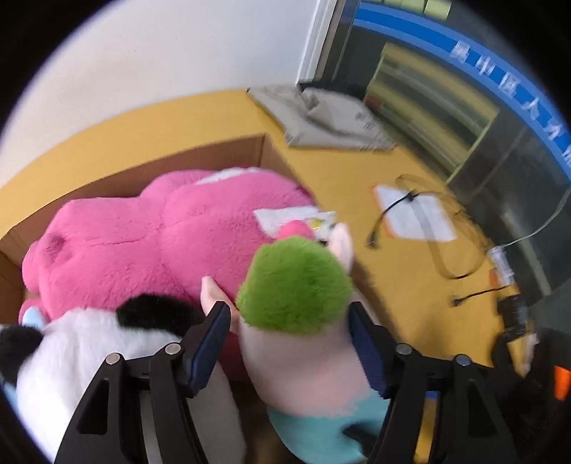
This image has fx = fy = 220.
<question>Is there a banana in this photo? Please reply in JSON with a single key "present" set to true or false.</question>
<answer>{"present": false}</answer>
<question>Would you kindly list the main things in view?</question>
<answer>Plush toys, cardboard box, black gripper fingers, grey folded item, cables</answer>
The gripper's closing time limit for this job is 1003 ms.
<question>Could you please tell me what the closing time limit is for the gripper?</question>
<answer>The gripper's closing time limit is 1003 ms.</answer>
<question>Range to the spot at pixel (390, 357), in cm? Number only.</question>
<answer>7.1</answer>
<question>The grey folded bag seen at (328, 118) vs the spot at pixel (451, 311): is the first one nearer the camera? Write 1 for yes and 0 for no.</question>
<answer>0</answer>
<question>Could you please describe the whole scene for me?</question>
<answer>A cardboard box filled with soft plush toys sits on a yellow surface, with black gripper fingers reaching in from the bottom edge. A grey folded item lies behind the box, and some dark cables and blurry objects are off to the right.</answer>
